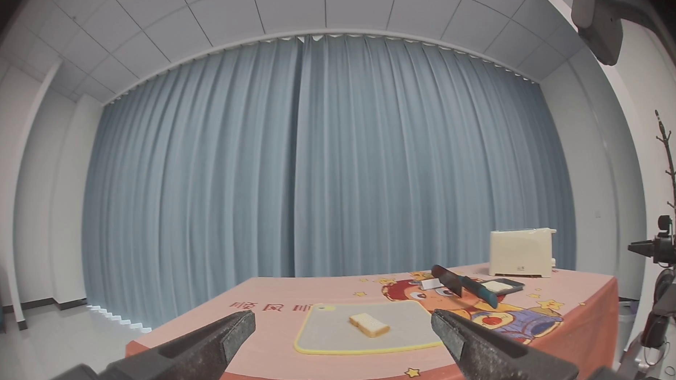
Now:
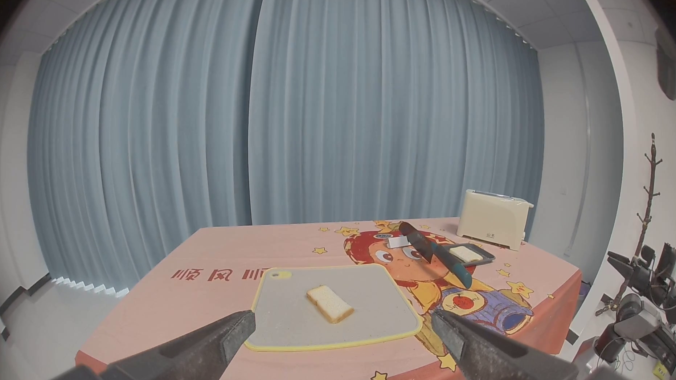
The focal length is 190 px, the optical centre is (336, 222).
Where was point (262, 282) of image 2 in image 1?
[310, 312]
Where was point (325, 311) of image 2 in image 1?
[365, 328]
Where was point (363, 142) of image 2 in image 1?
[394, 204]
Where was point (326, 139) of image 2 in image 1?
[362, 205]
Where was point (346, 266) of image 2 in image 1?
[383, 303]
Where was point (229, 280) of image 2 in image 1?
[281, 311]
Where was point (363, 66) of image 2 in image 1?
[388, 139]
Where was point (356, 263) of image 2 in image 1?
[393, 300]
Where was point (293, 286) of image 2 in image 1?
[337, 315]
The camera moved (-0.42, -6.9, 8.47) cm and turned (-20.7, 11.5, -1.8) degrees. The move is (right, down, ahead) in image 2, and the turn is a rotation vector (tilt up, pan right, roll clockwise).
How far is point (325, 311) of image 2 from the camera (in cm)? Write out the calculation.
Same point in image 1: (365, 328)
Lens distortion: too large to triangulate
Depth ~ 26.9 cm
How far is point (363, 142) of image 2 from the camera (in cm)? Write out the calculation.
Same point in image 1: (394, 204)
Lens distortion: small
Corrected for the turn = (394, 204) rotated by (20.7, -11.5, 1.8) degrees = (359, 133)
Disparity in y = 133 - 142 = -9 px, too small to triangulate
Depth ~ 114.0 cm
